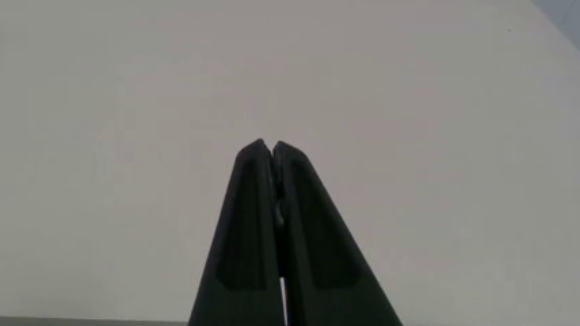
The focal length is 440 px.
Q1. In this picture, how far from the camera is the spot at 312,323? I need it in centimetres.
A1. About 6.9 centimetres from the camera.

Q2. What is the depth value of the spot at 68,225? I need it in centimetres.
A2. Estimated at 31.0 centimetres.

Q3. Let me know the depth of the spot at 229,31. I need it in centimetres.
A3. About 49.2 centimetres.

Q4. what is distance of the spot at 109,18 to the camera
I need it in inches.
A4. 19.6 inches, roughly.

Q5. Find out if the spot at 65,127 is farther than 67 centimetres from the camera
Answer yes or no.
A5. no

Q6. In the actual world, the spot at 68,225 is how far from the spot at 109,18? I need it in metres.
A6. Close to 0.289 metres.

